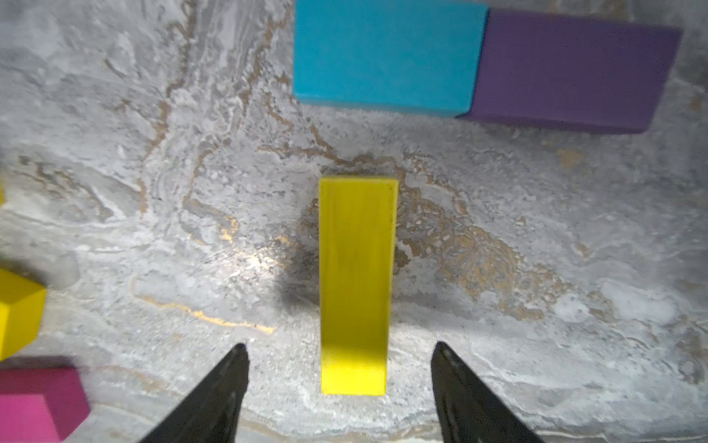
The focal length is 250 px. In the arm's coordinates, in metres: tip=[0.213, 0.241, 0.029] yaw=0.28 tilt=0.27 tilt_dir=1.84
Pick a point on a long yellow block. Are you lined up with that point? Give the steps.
Long yellow block: pixel (356, 284)
Where the gripper would land: (345, 349)
Offset right in the picture ≈ 0.004 m
Offset up in the picture ≈ 0.027 m
Picture right, in the arm's axes = (cos(yaw), sin(yaw)) = (cos(0.28), sin(0.28)) = (0.961, 0.276)
Picture up, in the arm's axes = (-sin(yaw), cos(yaw)) = (-0.276, 0.961)
Move = offset right × picture right + offset up × picture up = 0.004 × (0.961, 0.276) + 0.027 × (-0.276, 0.961) = (-0.004, 0.027) m
Goal = tip + move = (0.213, 0.241) + (-0.004, 0.027) = (0.209, 0.268) m
Length of the move = √((-0.004)² + 0.027²) = 0.027 m
Lined up (within 0.02 m)? 0.027 ≥ 0.02, so no
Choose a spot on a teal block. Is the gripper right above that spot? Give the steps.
Teal block: pixel (387, 57)
Where the gripper would land: (345, 349)
Offset right in the picture ≈ 0.012 m
Offset up in the picture ≈ 0.101 m
Picture right, in the arm's axes = (cos(yaw), sin(yaw)) = (cos(0.28), sin(0.28)) = (0.961, 0.276)
Picture up, in the arm's axes = (-sin(yaw), cos(yaw)) = (-0.276, 0.961)
Move = offset right × picture right + offset up × picture up = 0.012 × (0.961, 0.276) + 0.101 × (-0.276, 0.961) = (-0.016, 0.100) m
Goal = tip + move = (0.213, 0.241) + (-0.016, 0.100) = (0.197, 0.341) m
Length of the move = √((-0.016)² + 0.100²) = 0.101 m
Lined up (within 0.02 m)? 0.101 ≥ 0.02, so no
